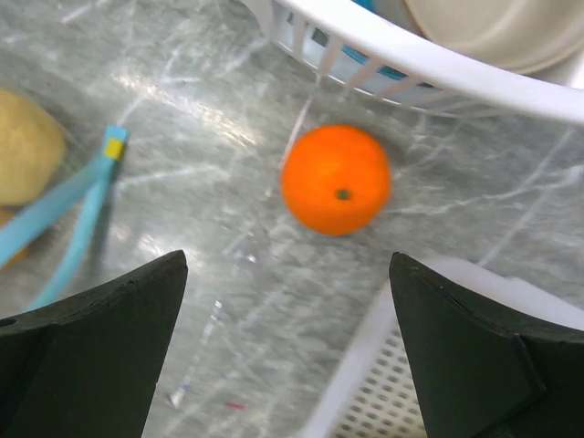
Is the gripper lined up with the orange near (336, 179) to within 3 cm? Yes or no? Answer: no
Along the gripper's forward direction, how far do the fingertips have left to the orange near (336, 179)? Answer: ~8.5 cm
